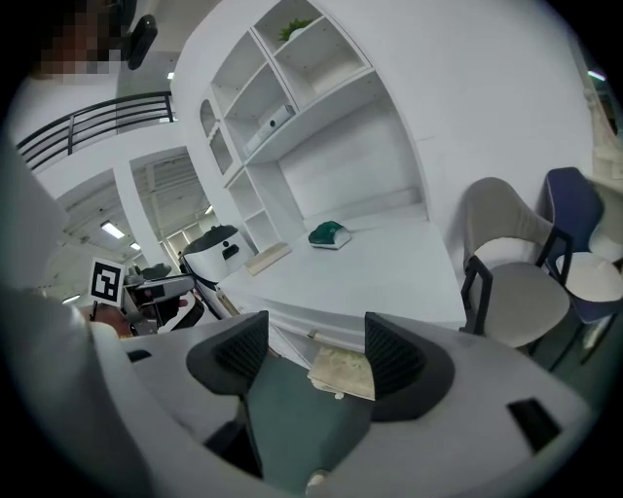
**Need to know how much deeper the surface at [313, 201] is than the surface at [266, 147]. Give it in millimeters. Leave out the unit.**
293

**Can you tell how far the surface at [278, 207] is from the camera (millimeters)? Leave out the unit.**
839

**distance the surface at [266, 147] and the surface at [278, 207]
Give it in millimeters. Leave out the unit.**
340

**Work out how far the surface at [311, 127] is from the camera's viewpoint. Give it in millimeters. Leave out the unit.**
576

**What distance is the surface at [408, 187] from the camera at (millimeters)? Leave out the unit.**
585

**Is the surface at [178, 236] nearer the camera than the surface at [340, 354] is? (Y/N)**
N.

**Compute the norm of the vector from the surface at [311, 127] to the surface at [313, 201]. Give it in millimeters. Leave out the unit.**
418

